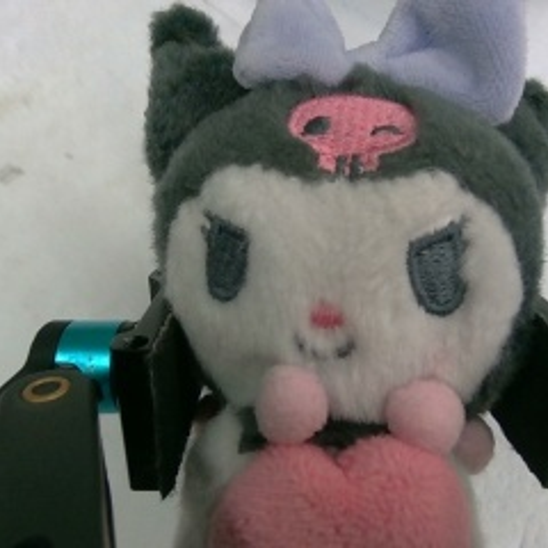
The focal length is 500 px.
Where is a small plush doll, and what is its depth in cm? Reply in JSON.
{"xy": [352, 165], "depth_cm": 6.5}
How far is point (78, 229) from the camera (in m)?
0.16
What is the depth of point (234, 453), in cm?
6.5
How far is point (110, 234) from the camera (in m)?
0.16
